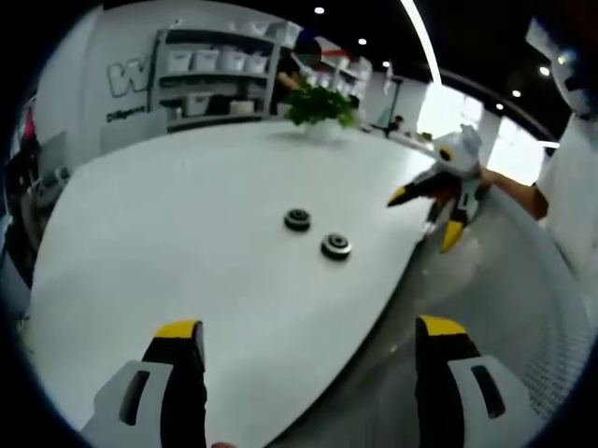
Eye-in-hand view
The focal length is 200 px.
> If someone dragged the green plant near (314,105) to the small metal wheel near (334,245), would that drag bring the object closer to the camera or farther from it? Answer in JSON.
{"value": "closer"}
> Is the small metal wheel less than 80 mm in width? Answer in JSON.
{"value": true}
> relative to the small metal wheel, is the green plant down or up in the photo
Answer in JSON.
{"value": "up"}
